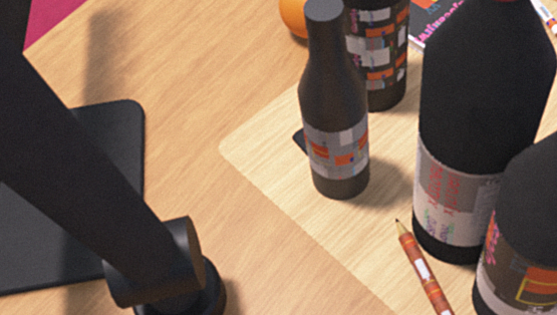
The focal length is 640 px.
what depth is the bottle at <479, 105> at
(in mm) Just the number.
395

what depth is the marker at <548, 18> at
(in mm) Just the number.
726

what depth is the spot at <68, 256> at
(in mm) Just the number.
637

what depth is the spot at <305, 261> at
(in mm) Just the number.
609

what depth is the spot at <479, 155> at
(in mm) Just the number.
438

